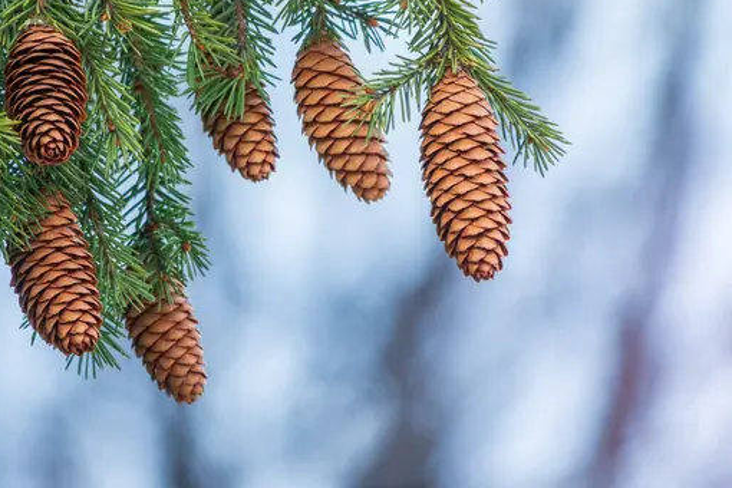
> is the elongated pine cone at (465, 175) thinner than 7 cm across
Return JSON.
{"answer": true}
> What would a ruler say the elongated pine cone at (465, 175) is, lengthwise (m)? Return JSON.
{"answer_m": 0.100}
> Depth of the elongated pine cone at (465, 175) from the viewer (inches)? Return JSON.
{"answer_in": 31.7}
